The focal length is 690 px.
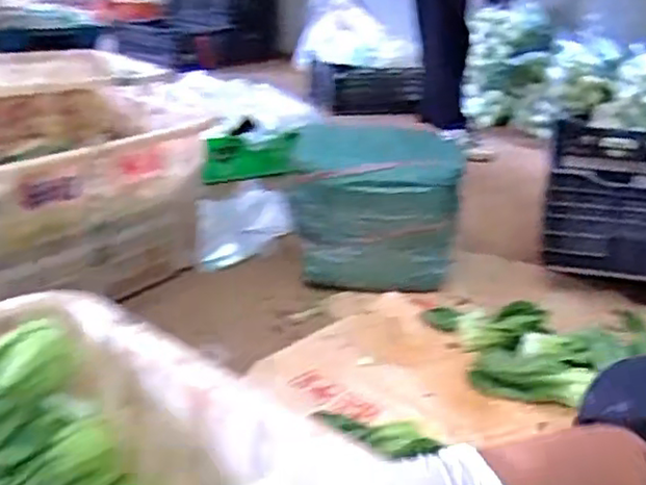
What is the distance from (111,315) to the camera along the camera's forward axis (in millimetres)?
713

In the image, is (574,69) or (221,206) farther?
(574,69)

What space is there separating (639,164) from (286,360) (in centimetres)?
113.8

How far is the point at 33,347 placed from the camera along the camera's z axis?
0.696 m

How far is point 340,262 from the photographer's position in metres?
1.486

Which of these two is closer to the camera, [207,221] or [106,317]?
[106,317]

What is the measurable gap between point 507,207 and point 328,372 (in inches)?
44.77

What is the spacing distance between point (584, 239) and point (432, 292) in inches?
13.48

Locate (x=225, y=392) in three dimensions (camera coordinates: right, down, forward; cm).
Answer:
(-8.3, 12.9, 61.4)

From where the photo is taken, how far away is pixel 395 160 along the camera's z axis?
4.699 feet

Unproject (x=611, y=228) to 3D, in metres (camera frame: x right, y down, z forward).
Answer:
(0.608, -0.030, 1.408)

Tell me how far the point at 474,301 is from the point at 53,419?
0.984 metres

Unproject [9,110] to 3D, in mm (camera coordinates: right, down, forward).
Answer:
(-684, -292, 1552)

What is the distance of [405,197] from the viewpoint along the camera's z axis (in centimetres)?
141.5

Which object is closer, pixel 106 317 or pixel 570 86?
pixel 106 317

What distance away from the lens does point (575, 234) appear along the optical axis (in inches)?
56.13

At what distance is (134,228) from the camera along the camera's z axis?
1.388 meters

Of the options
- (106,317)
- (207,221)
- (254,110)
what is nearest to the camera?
(106,317)

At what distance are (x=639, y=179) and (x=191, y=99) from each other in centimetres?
137.2

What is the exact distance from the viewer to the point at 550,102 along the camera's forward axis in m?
2.770

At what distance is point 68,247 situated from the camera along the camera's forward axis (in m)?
1.290

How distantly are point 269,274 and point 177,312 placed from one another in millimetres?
248

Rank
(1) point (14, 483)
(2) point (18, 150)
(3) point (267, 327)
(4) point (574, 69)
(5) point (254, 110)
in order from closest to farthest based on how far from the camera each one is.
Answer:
(1) point (14, 483)
(3) point (267, 327)
(2) point (18, 150)
(5) point (254, 110)
(4) point (574, 69)
